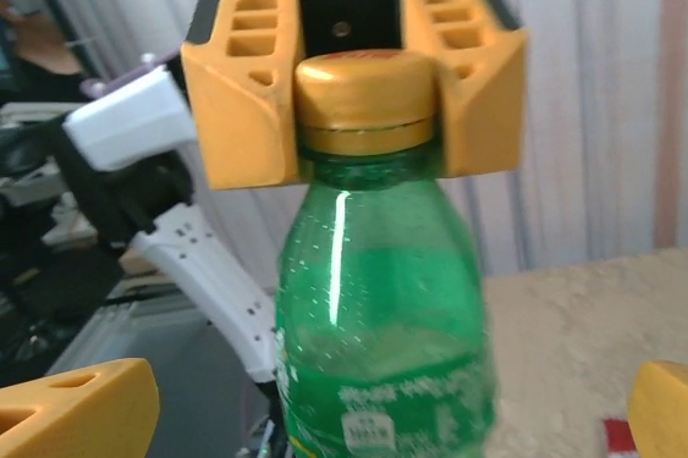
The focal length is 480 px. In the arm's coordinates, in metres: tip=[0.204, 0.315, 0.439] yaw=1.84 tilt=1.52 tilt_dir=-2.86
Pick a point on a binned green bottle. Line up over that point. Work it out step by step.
Binned green bottle: pixel (386, 373)
Going straight down, the gripper lands at: (404, 421)
Error right in the image ≈ -0.002 m
Error up in the image ≈ 0.005 m
Image right, in the arm's axes = (cos(yaw), sin(yaw)) = (cos(1.84), sin(1.84)) = (-0.266, 0.964)
Image up, in the arm's axes = (-sin(yaw), cos(yaw)) = (-0.964, -0.266)
Move = error right · image right + error up · image up = -0.002 · (-0.266, 0.964) + 0.005 · (-0.964, -0.266) = (-0.004, -0.003) m
Target = tip + move = (0.204, 0.315) + (-0.004, -0.003) = (0.200, 0.312) m
Length of the move = √((-0.004)² + (-0.003)²) = 0.005 m
Lined up to begin with (within 0.02 m)? 0.005 < 0.02, so yes
